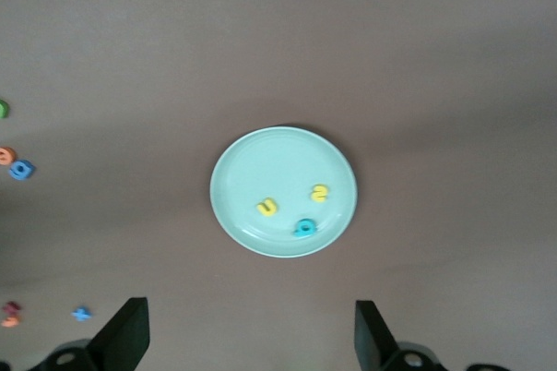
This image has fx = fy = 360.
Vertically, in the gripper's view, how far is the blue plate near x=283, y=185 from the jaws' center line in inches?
up by 0.4 inches
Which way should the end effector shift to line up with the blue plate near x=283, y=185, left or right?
right
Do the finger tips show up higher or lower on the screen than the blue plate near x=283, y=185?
lower
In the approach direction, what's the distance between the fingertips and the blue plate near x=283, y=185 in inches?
around 13.4 inches
